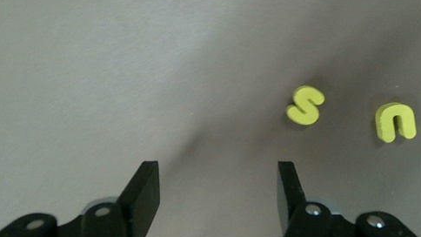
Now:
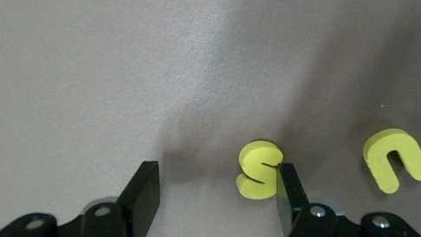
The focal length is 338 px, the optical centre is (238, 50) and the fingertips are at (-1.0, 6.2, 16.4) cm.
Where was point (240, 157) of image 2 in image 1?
[293, 92]
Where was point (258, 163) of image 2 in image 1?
[305, 98]
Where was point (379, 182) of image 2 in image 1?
[383, 133]
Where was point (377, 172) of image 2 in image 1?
[384, 126]
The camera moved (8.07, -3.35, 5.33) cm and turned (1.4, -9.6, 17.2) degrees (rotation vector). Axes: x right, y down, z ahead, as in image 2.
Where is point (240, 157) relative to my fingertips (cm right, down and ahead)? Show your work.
Same point in image 1: (293, 92)
Lens distortion: small
With the camera's turn undone = (293, 92) rotated by (-1.4, 9.6, -17.2) degrees = (365, 75)
Parallax in x = 365 − 240 = 125 px
Pixels from centre = 365 − 238 = 127 px
Depth = (focal length × move right − pixels from centre × move ahead) ÷ parallax = (338 × 8.07 − 127 × 5.33) ÷ 125 = (2727.66 − 676.91) ÷ 125 = 2050.75 ÷ 125 = 16.4 cm
Right of the camera = (x − centre x) × depth ÷ focal length = (240 − 238) × 16.4 ÷ 338 = 0.1 cm
Down from the camera = (y − centre y) × depth ÷ focal length = (157 − 50) × 16.4 ÷ 338 = 5.2 cm
Offset = (right, down, depth) − fingertips = (0.1, 5.2, 16.4) − (-1.0, 6.2, 16.4) = (1.1, -1.0, 0.0) cm
Would closing now pinch that exact spot? yes
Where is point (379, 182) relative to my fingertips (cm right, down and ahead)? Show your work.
Same point in image 1: (383, 133)
Lens distortion: small
With the camera's turn undone = (383, 133) rotated by (-1.4, 9.6, -17.2) degrees = (478, 90)
Parallax in x = 478 − 379 = 99 px
Pixels from centre = 478 − 238 = 240 px
Depth = (focal length × move right − pixels from centre × move ahead) ÷ parallax = (338 × 8.07 − 240 × 5.33) ÷ 99 = (2727.66 − 1279.2) ÷ 99 = 1448.46 ÷ 99 = 14.6 cm
Right of the camera = (x − centre x) × depth ÷ focal length = (379 − 238) × 14.6 ÷ 338 = 6.1 cm
Down from the camera = (y − centre y) × depth ÷ focal length = (182 − 50) × 14.6 ÷ 338 = 5.7 cm
Offset = (right, down, depth) − fingertips = (6.1, 5.7, 14.6) − (-1.0, 6.2, 16.4) = (7.1, -0.5, -1.8) cm
Would closing now pinch that exact spot? no
